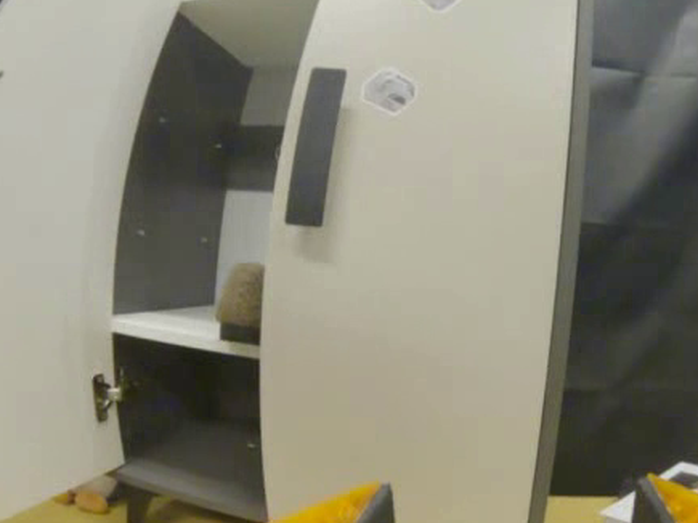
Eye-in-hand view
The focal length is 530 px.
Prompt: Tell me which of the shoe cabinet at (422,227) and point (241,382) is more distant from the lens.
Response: Point (241,382)

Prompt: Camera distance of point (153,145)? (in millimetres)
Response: 622 millimetres

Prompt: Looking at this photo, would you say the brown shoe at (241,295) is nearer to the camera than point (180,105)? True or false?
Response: True

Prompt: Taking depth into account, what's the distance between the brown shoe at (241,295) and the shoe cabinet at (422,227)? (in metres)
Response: 0.185 metres

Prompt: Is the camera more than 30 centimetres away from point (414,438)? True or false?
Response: True

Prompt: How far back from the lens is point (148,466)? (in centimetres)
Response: 55.4 centimetres

